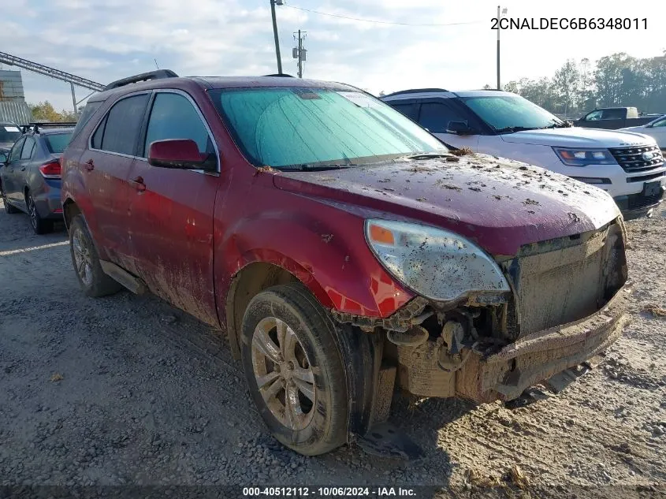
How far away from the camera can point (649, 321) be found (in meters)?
4.19

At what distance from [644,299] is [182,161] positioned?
3926 mm

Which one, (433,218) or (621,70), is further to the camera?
(621,70)

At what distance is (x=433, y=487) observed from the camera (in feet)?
8.17

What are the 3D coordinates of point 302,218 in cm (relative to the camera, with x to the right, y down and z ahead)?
(-14, -14, 250)

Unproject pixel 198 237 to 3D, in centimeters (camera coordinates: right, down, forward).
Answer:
(-79, -7, 317)

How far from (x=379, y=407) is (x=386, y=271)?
0.70 m

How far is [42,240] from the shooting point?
8.40 m

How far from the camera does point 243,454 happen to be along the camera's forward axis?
277cm

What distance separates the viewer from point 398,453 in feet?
7.89

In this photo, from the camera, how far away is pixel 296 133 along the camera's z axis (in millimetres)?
3283

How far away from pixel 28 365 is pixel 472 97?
679 centimetres

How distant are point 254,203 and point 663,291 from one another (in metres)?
3.90

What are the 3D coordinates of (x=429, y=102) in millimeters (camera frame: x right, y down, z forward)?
(1484, -2262, 8383)

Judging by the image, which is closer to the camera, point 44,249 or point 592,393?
point 592,393

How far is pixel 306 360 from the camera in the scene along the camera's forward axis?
2627 mm

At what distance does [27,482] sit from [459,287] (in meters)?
2.21

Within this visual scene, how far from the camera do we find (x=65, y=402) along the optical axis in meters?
3.30

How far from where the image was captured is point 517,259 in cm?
234

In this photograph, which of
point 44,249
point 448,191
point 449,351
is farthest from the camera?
point 44,249

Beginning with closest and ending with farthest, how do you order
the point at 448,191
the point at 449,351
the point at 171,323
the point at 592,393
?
the point at 449,351
the point at 448,191
the point at 592,393
the point at 171,323

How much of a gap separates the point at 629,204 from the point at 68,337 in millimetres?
6465

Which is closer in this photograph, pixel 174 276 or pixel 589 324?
pixel 589 324
